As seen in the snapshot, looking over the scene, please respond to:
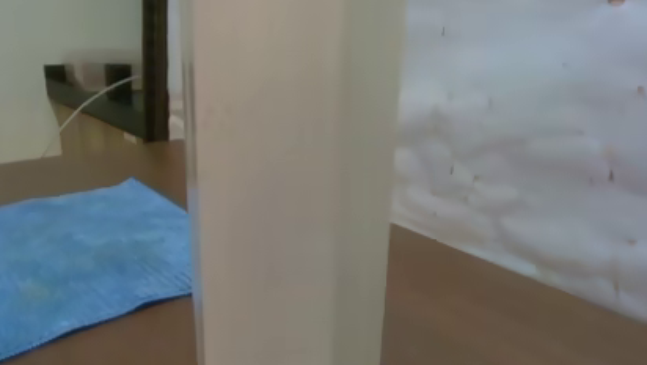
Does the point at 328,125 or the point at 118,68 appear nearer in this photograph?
the point at 328,125

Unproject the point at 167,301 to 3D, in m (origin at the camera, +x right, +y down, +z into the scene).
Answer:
(-0.129, 0.098, 0.411)

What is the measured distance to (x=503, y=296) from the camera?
1.505 ft

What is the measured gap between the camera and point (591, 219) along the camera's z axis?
45.7cm

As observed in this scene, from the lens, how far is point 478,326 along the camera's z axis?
1.344 feet

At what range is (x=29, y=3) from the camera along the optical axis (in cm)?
153.8

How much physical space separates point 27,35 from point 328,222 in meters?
1.815

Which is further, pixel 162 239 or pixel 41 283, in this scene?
pixel 162 239

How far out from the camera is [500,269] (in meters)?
0.508

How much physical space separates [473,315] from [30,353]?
340 mm

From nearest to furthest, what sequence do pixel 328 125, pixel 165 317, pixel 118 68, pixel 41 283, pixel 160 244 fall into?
pixel 328 125, pixel 165 317, pixel 41 283, pixel 160 244, pixel 118 68

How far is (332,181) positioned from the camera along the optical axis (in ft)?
0.199

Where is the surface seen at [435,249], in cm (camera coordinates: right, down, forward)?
(11.6, 7.0, 54.2)

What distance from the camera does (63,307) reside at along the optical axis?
1.271ft

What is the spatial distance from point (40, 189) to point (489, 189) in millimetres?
540

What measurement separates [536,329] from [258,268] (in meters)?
0.408

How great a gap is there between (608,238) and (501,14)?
0.219 meters

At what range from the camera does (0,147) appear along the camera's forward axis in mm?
1572

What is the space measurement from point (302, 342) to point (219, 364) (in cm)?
1.1

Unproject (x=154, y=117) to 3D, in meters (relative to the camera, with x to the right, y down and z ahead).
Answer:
(-0.343, -0.131, 1.031)

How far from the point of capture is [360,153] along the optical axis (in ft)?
0.205

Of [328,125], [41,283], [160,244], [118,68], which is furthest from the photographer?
[118,68]

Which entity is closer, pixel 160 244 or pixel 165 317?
pixel 165 317
